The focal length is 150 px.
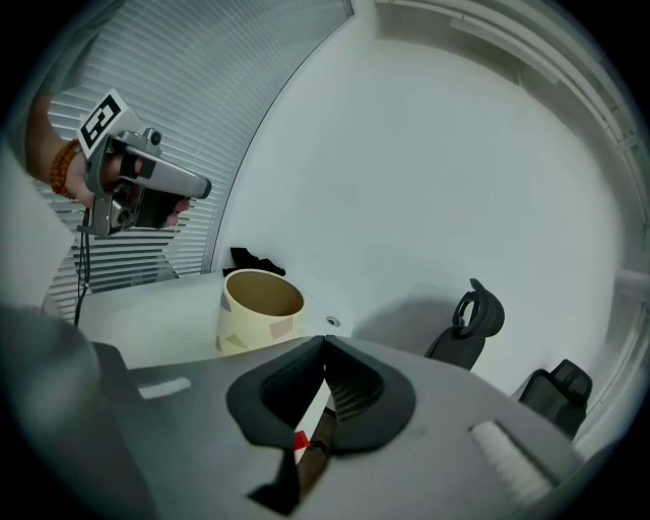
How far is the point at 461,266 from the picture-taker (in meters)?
0.520

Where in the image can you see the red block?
(302, 441)

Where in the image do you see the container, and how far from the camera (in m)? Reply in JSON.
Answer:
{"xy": [260, 308], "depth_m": 0.381}

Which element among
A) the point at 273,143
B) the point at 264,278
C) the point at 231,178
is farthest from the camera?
the point at 273,143

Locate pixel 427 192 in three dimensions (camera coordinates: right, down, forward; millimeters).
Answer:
(429, -283, 545)

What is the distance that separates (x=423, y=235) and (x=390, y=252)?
0.511 feet

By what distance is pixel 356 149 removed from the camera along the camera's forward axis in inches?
24.37

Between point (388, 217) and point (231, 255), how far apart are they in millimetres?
705

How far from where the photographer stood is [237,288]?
32.4cm

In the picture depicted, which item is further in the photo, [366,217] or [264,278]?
[366,217]

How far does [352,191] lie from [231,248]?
1.936 ft

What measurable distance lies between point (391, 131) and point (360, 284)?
2.424ft

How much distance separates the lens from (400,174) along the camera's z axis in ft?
1.878

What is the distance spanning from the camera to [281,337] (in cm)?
26.7

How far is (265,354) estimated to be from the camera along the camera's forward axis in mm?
74

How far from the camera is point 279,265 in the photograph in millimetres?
793

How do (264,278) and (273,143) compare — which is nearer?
(264,278)

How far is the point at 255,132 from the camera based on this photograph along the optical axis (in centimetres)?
44.0

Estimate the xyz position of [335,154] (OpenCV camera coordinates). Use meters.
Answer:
(0.050, -0.505, 0.651)
